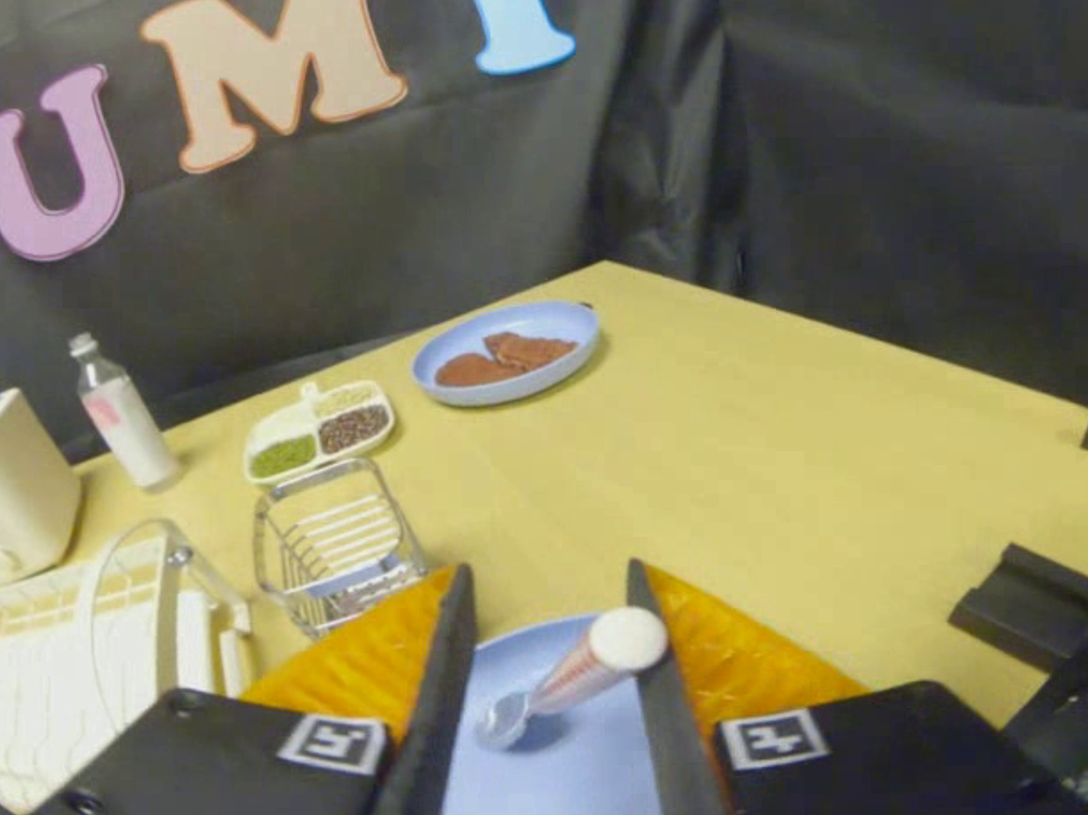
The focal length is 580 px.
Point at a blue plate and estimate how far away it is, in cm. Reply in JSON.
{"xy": [559, 320], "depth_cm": 68.6}
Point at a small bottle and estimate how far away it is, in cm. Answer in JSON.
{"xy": [107, 387], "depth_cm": 45.9}
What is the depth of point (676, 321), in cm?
61.9
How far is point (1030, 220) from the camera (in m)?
0.64
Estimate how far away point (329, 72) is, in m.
0.77
